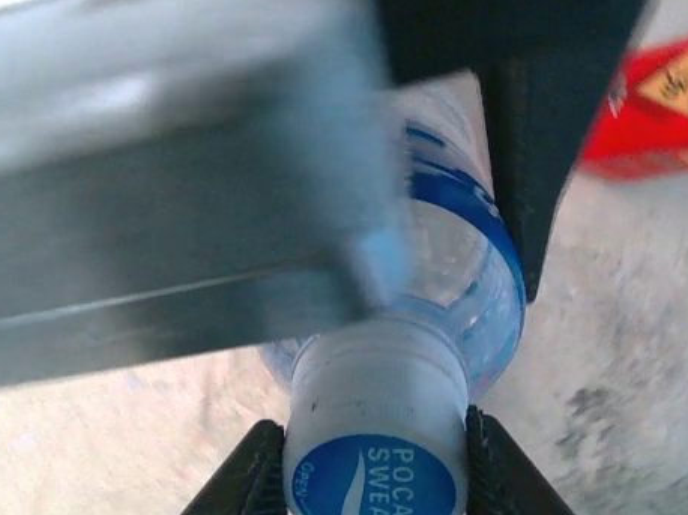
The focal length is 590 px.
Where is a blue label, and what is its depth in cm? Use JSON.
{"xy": [370, 490], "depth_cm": 8.8}
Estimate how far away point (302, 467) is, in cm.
8.3
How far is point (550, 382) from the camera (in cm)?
34.6
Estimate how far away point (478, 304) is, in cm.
11.8
